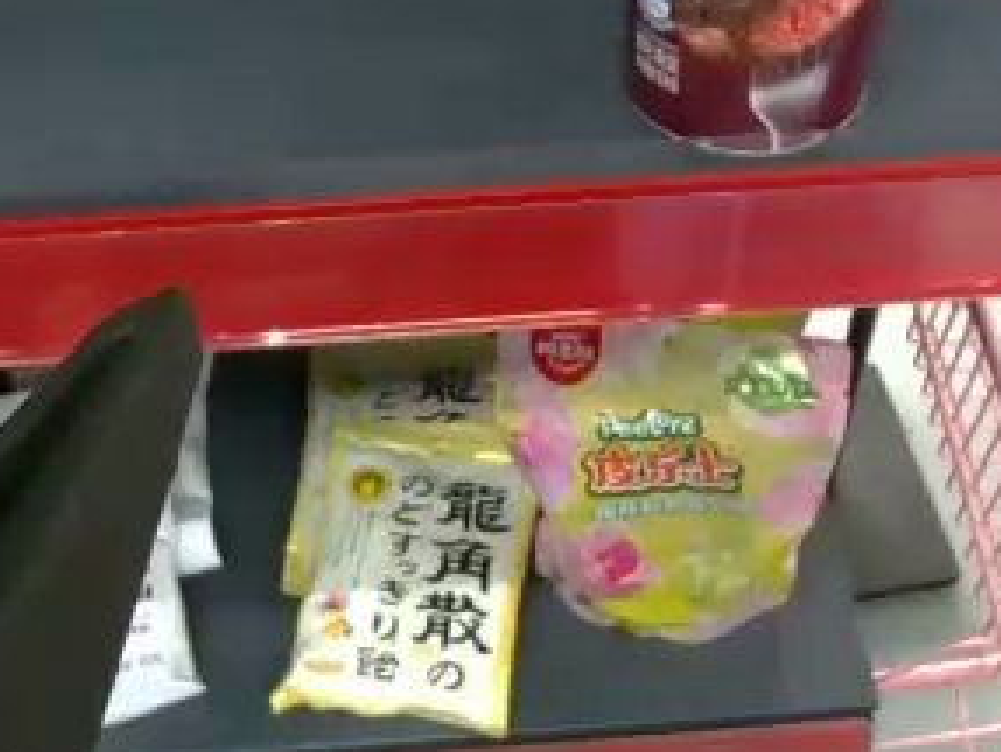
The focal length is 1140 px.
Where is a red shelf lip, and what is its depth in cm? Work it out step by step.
Pixel: (747, 239)
Edges: (287, 205), (297, 341)
Size in the image = sqrt((297 - 287)^2 + (341 - 205)^2) = 136 px
True size: about 3.8 cm
Depth = focal length * true size / size in the image = 1140 * 3.8 / 136 = 31.9 cm
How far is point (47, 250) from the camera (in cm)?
29.8
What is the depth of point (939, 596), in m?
1.180
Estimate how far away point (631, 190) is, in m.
0.297
